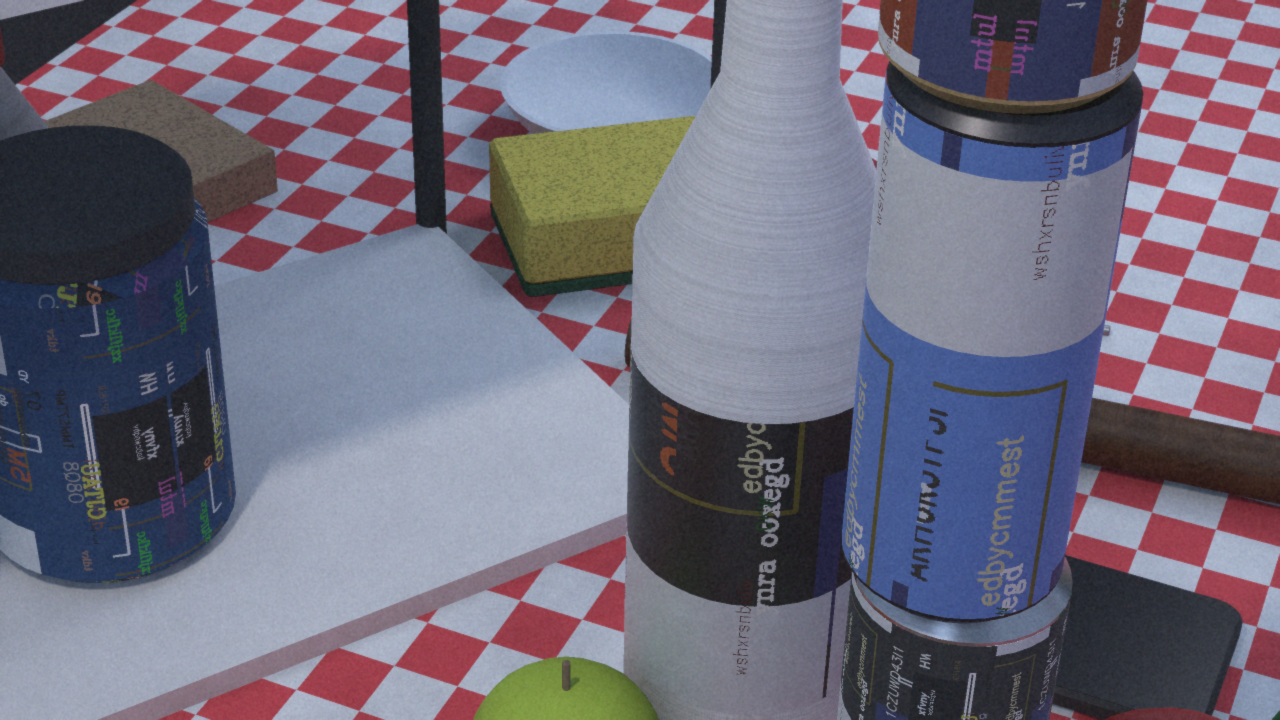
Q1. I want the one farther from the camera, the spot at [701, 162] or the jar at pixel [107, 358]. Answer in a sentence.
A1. The jar at pixel [107, 358] is further.

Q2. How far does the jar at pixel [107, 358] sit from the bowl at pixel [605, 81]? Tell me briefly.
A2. Somewhere around 0.420 meters.

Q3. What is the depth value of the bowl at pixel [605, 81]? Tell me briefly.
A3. 1.074 meters.

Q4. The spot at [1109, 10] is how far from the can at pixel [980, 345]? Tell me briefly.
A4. Just about 0.078 meters.

